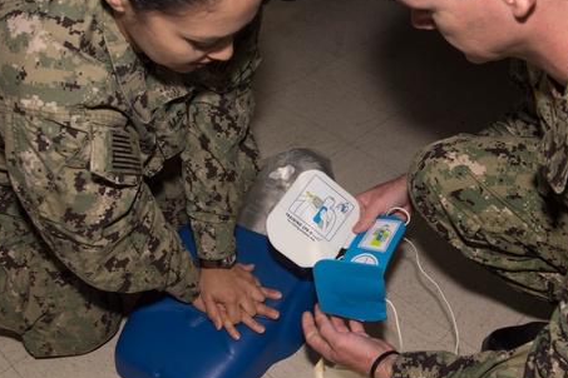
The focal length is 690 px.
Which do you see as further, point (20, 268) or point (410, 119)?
point (410, 119)

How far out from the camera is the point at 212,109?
1379 millimetres

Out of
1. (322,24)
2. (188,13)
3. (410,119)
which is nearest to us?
(188,13)

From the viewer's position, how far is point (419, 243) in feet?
5.71

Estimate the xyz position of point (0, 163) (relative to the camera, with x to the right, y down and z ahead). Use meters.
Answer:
(-0.54, -0.05, 1.37)

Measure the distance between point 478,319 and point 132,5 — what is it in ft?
3.43

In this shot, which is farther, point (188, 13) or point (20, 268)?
point (20, 268)

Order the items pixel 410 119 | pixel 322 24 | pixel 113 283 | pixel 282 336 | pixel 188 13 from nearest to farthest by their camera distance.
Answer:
pixel 188 13 → pixel 113 283 → pixel 282 336 → pixel 410 119 → pixel 322 24

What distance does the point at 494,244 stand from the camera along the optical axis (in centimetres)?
135

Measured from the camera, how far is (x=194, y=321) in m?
1.44

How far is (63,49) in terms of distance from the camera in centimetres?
106

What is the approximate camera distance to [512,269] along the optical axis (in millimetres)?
1379

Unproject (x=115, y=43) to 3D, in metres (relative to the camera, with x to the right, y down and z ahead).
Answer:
(-0.26, -0.23, 1.10)

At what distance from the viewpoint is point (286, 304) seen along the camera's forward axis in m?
1.45

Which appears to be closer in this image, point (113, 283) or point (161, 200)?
point (113, 283)

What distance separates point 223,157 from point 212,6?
50cm

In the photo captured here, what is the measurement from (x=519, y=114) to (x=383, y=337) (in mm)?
580

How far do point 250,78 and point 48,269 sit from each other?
0.58 m

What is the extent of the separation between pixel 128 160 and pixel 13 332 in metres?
0.68

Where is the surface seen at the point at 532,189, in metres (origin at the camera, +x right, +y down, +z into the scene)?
(0.47, 0.00, 1.29)

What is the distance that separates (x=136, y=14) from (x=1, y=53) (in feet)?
0.75

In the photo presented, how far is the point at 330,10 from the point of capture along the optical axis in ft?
8.43

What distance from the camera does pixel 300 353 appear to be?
5.12 feet
